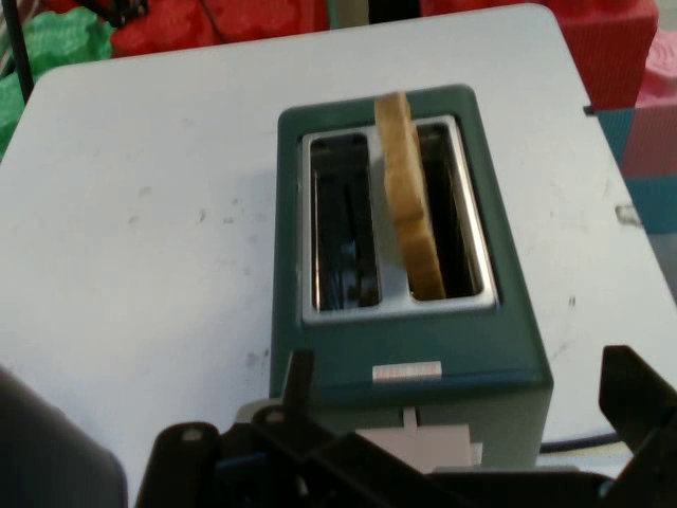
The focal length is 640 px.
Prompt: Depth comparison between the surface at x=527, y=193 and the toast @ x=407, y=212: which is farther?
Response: the surface at x=527, y=193

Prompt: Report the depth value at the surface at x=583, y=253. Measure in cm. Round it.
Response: about 51 centimeters

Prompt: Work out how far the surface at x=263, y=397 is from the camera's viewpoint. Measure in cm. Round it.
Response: about 48 centimeters

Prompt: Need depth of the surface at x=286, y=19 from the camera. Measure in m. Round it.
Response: about 0.91 meters

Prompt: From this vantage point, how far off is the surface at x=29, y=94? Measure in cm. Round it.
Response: about 83 centimeters

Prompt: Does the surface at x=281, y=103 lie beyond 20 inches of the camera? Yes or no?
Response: yes

